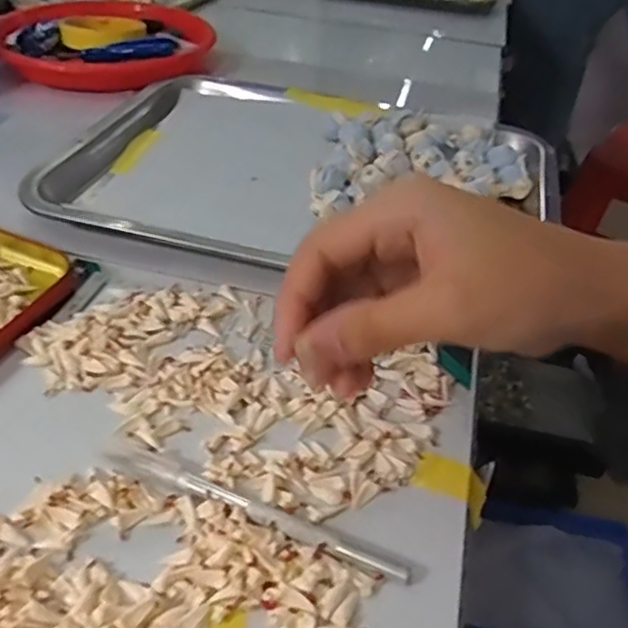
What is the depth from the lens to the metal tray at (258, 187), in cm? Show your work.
Opposite edges: (75, 142), (557, 221)
Physical span parallel to the image plane ≈ 36.5 cm
Apparent span = √((557 − 75)² + (221 − 142)²) = 488 px
Focal length ≈ 630 px
Depth = focal length × physical span ÷ apparent span = 630 × 36.5 ÷ 488 = 47.1 cm
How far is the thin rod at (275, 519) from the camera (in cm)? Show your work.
Opposite edges: (106, 449), (410, 572)
Physical span parallel to the image plane ≈ 13.7 cm
Apparent span = √((410 − 106)² + (572 − 449)²) = 328 px
Depth = focal length × physical span ÷ apparent span = 630 × 13.7 ÷ 328 = 26.3 cm
